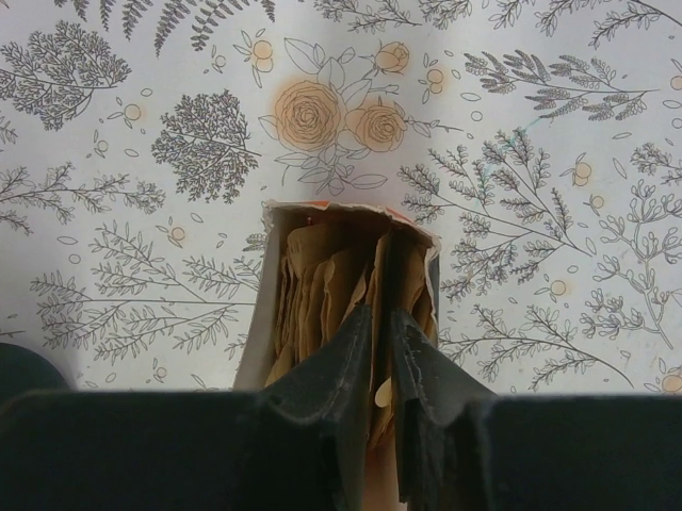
Prompt: If I'm looking through this camera, how far away is pixel (421, 134) in meters? Just the number.
Response: 0.259

Prompt: What's the z-distance of pixel (577, 289) from the camera in meters? Just the number.
Response: 0.259

Prompt: How far does pixel (577, 289) sit from pixel (63, 167) in meters? Just the number.
Response: 0.304

